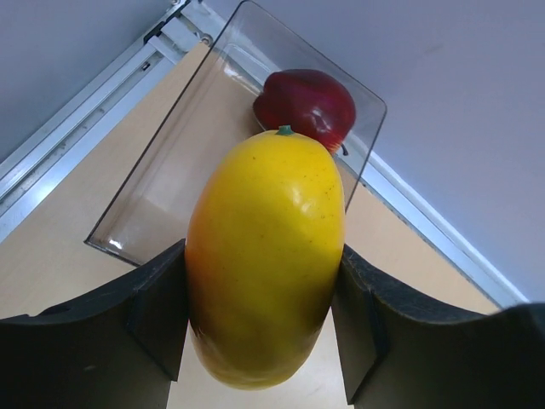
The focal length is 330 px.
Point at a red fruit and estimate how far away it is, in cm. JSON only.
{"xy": [306, 106], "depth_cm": 27.7}
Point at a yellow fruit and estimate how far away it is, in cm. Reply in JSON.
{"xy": [264, 247], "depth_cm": 10.4}
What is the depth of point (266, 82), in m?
0.29
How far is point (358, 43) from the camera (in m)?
0.28
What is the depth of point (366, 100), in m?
0.32
